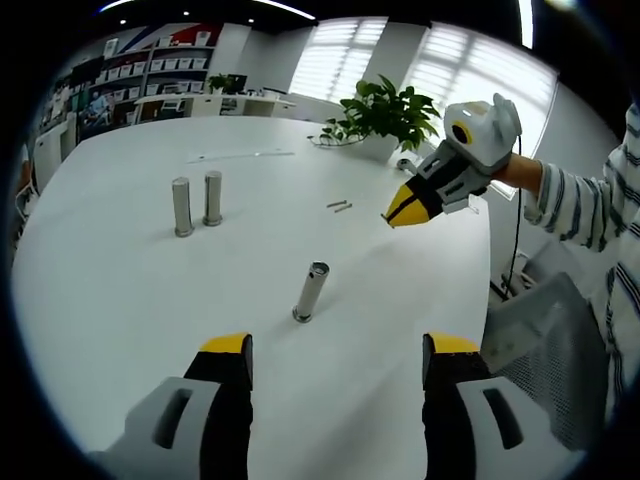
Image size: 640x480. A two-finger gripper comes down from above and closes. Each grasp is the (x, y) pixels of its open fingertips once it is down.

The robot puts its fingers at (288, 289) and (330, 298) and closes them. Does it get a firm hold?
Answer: Yes

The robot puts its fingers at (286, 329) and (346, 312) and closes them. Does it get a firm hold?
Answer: No

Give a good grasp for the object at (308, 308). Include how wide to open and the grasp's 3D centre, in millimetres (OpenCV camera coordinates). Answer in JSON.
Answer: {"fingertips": [[271, 285], [345, 299]], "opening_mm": 62, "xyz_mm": [-19, 39, 165]}

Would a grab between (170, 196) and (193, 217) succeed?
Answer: Yes

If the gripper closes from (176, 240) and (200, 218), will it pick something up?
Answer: No

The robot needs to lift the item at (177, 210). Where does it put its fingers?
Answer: [[171, 194], [193, 219]]

